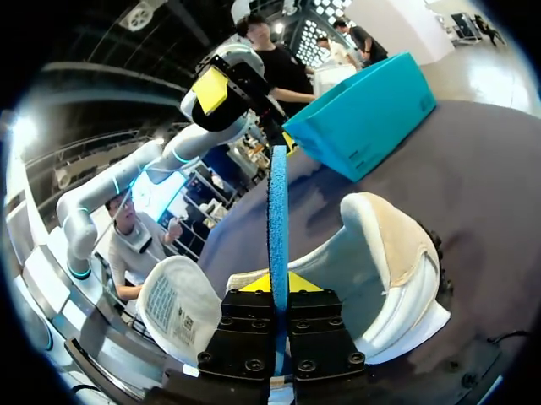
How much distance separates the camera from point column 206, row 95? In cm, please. 10.5 centimeters
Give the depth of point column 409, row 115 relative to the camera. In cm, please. 24.4 centimeters
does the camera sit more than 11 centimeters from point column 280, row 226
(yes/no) no
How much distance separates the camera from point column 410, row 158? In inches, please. 8.9 inches
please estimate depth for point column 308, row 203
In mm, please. 367 millimeters
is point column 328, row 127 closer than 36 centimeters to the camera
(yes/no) yes
